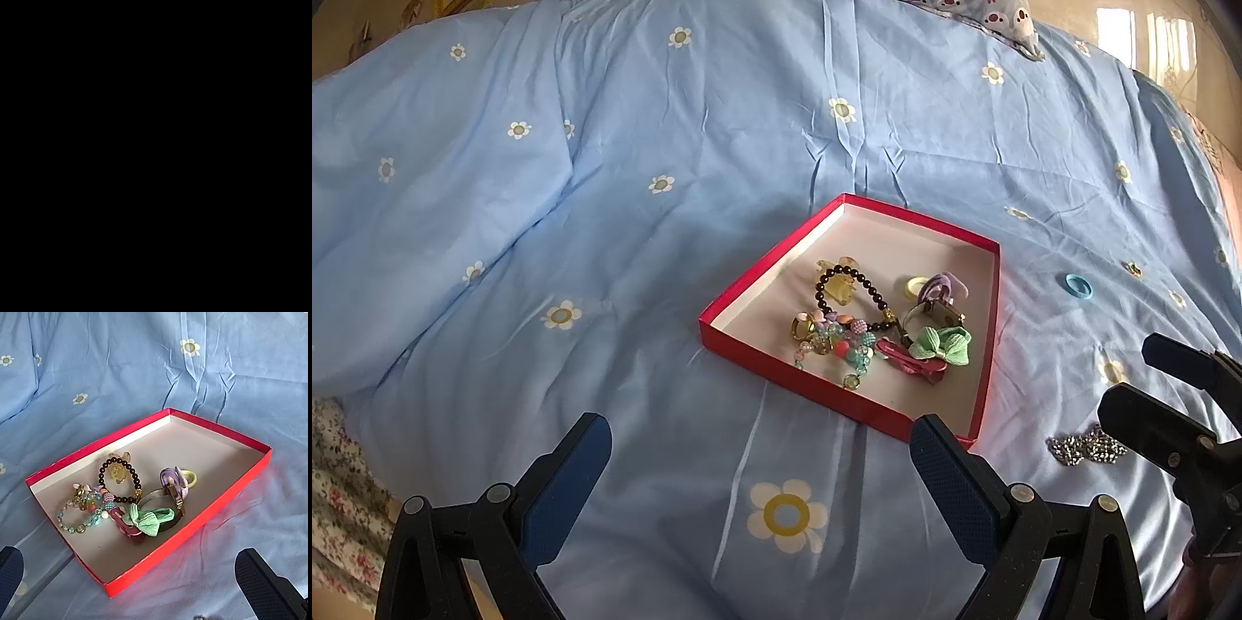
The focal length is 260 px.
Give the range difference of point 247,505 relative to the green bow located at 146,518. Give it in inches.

1.6

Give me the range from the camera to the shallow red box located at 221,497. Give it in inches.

10.7

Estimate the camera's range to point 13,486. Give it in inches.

15.8

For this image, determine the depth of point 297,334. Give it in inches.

17.8

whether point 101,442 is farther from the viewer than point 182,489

yes

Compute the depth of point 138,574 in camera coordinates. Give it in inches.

8.6

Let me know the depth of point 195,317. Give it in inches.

20.9

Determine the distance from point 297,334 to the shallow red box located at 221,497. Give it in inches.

17.9

